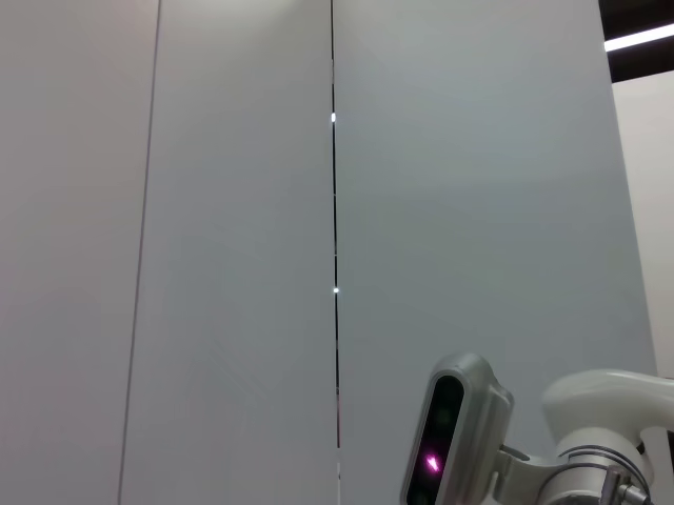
Operator: Estimate how far from the lens the spot at pixel (55,302) is. Measure in centimeters. No need to be exact.
Robot: The spot at pixel (55,302) is at a depth of 47 cm.
Operator: Which of the spot at pixel (173,367) or the spot at pixel (242,275) is the shorter distance from the camera?
Robot: Depth-wise, of the spot at pixel (173,367) and the spot at pixel (242,275), the nearer is the spot at pixel (173,367).
Operator: Estimate the camera's range to the spot at pixel (40,426). Measure in centimeters. No need to be exact.
Robot: Measured from the camera, the spot at pixel (40,426) is 44 cm away.
Operator: depth from camera for the spot at pixel (121,192)
Measure in centimeters. No need to be exact.
Robot: From the lens, the spot at pixel (121,192) is about 55 cm away.
Operator: Estimate depth: the spot at pixel (339,155). Measure in centimeters. No need to be exact.
Robot: Along the camera's viewing axis, the spot at pixel (339,155) is 99 cm out.
Operator: How far away from the viewer does the spot at pixel (46,388) sit (centimeters)? No need to be exact.
Robot: Looking through the camera, the spot at pixel (46,388) is about 45 cm away.
